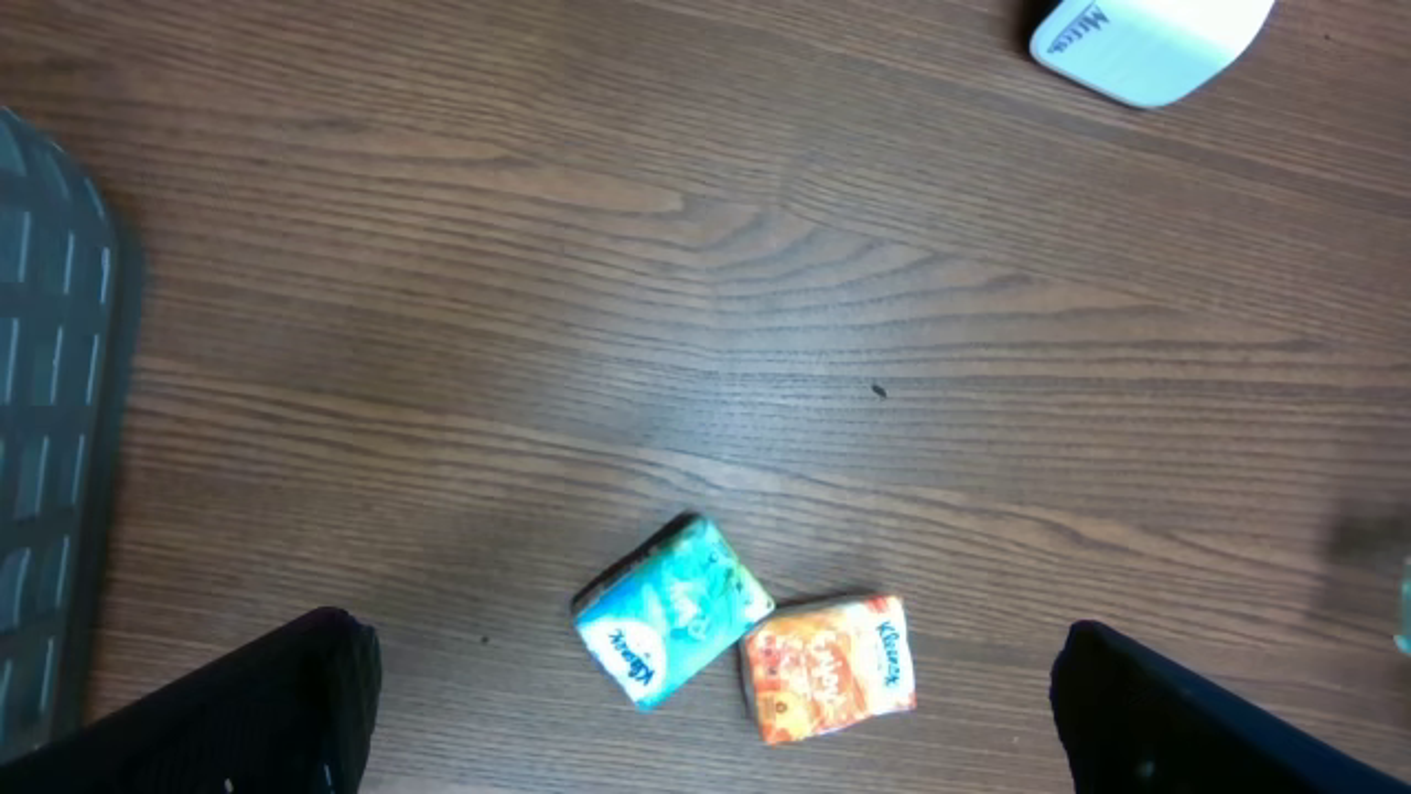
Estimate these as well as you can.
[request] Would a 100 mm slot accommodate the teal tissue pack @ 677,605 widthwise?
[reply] Yes.
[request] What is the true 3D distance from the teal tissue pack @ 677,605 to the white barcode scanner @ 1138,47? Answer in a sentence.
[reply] Taking depth into account, the teal tissue pack @ 677,605 and the white barcode scanner @ 1138,47 are 343 mm apart.
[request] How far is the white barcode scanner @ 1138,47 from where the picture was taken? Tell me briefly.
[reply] The white barcode scanner @ 1138,47 sits 343 mm from the camera.
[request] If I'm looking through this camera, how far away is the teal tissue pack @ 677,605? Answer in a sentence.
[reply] The range from the camera to the teal tissue pack @ 677,605 is 310 mm.
